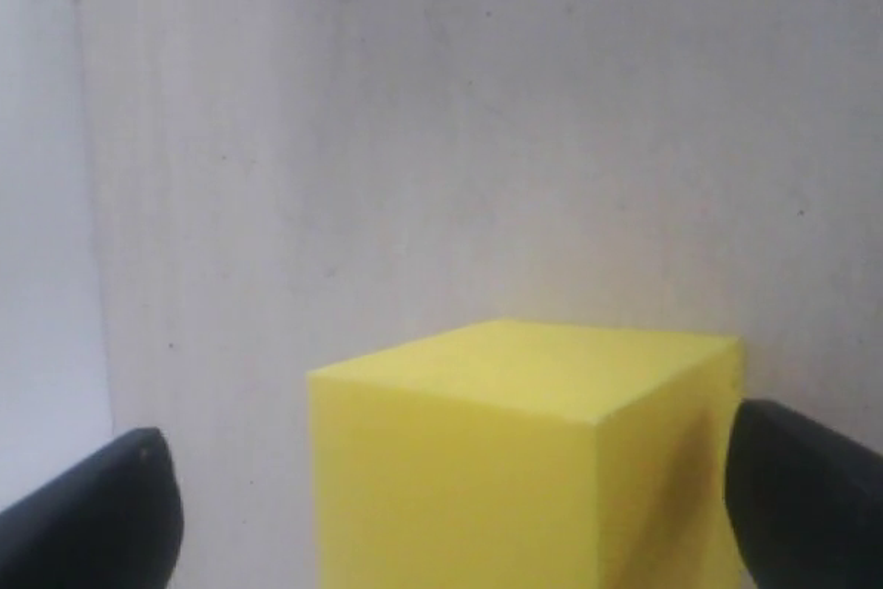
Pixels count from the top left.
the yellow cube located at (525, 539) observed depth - 10 centimetres.
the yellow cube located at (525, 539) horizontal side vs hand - Right.
